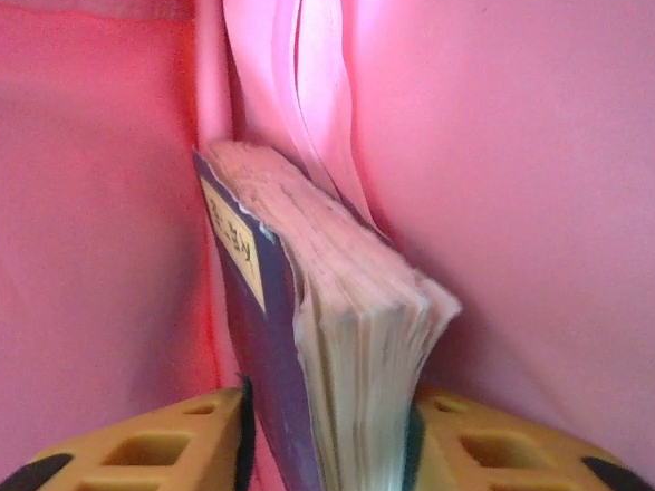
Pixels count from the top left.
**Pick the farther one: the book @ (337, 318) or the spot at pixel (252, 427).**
The spot at pixel (252, 427)

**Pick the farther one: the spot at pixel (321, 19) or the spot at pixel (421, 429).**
The spot at pixel (321, 19)

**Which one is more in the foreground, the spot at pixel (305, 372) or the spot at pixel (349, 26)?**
The spot at pixel (305, 372)

